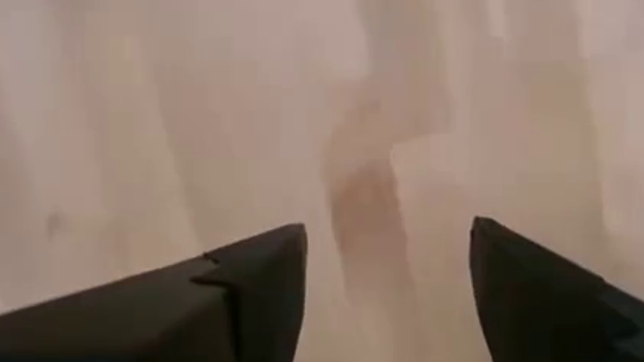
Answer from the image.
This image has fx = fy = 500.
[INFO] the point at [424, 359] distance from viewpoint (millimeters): 366
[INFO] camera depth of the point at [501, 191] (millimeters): 342
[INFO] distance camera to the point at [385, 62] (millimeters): 319
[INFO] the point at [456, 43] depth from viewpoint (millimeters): 319
